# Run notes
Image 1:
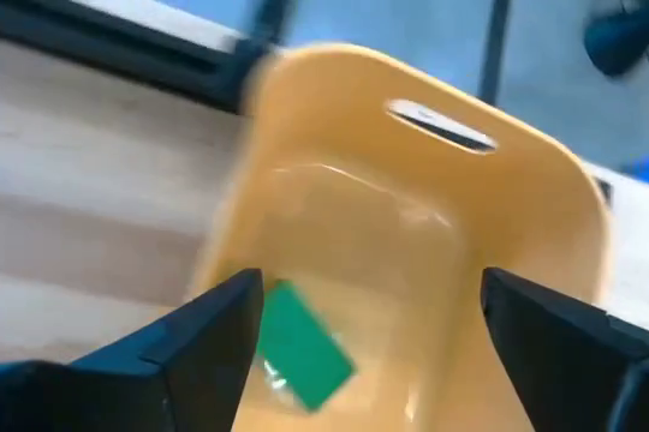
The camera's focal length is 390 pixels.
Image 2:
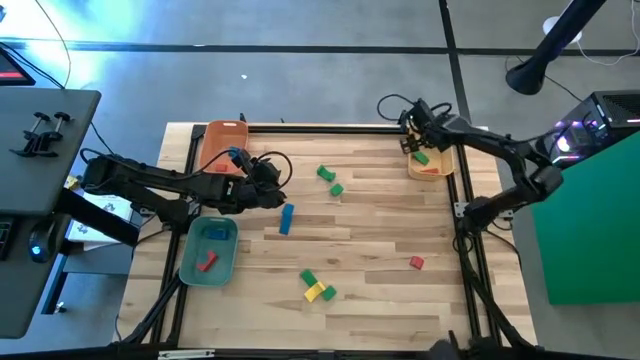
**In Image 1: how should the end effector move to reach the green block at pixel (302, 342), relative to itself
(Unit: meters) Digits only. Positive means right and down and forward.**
[-0.026, +0.051, +0.040]

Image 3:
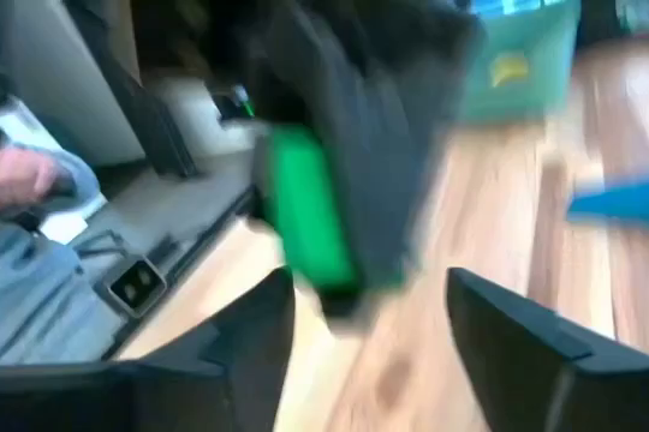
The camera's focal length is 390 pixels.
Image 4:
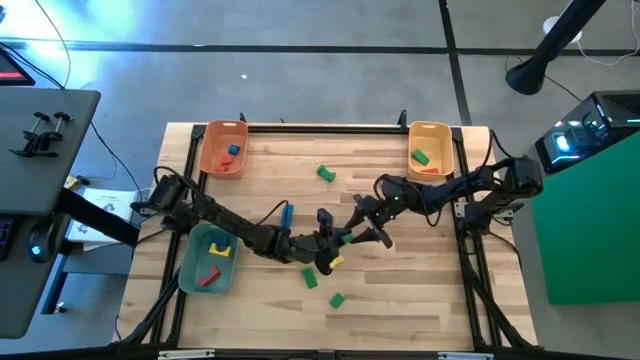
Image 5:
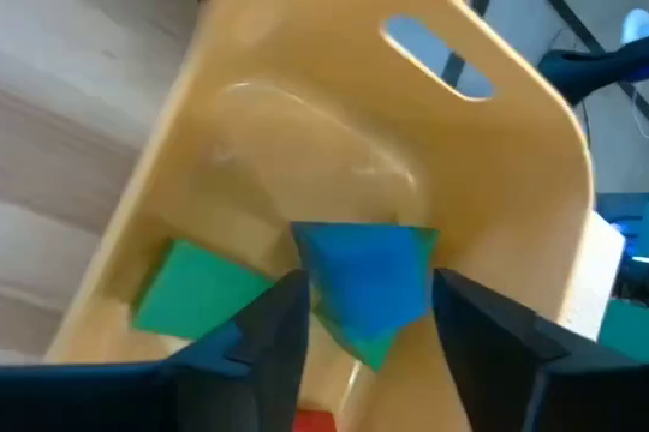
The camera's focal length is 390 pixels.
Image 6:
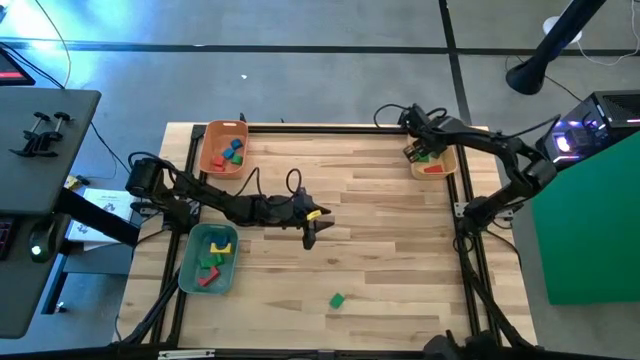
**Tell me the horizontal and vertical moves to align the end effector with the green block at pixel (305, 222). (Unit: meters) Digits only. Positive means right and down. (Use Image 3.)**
[-0.018, -0.023]

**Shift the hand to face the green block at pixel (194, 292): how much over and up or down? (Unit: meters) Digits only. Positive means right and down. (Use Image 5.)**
[-0.063, +0.019]

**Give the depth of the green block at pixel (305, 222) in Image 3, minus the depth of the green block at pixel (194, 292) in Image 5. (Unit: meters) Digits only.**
-0.052

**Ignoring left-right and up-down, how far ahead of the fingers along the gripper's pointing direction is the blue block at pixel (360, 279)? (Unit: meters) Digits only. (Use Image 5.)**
0.022

